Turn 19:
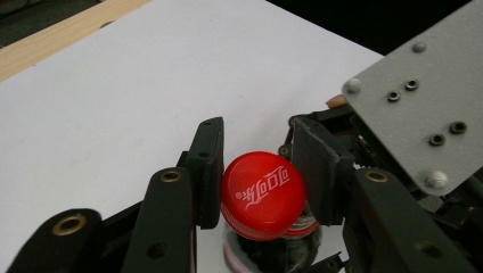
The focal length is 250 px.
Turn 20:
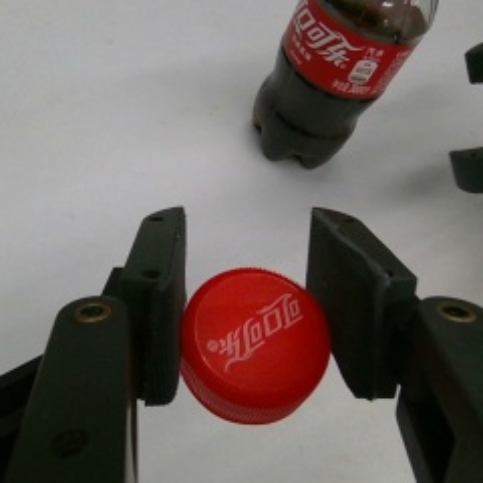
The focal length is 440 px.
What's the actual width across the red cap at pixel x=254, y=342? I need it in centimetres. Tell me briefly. Side to side, the width of the red cap at pixel x=254, y=342 is about 3.0 cm.
